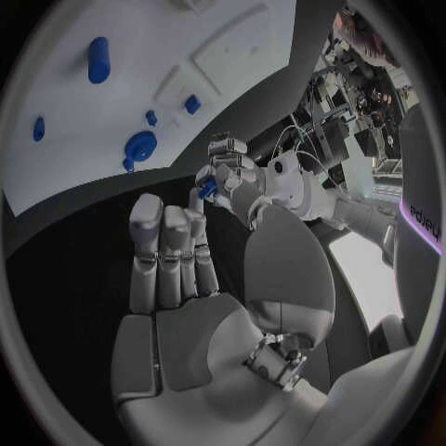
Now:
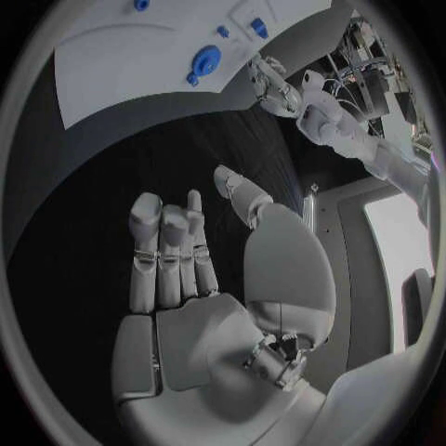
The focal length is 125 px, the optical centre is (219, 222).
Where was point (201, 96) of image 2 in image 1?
[148, 171]
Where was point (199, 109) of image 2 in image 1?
[149, 181]
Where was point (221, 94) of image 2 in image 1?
[171, 168]
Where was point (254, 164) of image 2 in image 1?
[217, 222]
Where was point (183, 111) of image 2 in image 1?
[131, 186]
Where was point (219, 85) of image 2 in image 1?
[167, 160]
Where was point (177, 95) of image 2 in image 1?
[118, 176]
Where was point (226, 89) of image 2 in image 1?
[176, 163]
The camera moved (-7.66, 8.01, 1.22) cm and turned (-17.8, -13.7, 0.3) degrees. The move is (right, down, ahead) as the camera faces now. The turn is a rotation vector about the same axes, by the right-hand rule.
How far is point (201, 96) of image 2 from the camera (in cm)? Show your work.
Same point in image 1: (148, 171)
Lens distortion: too large to triangulate
Depth: about 28.4 cm
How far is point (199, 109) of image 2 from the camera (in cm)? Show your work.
Same point in image 1: (149, 181)
Lens distortion: too large to triangulate
Depth: about 34.9 cm
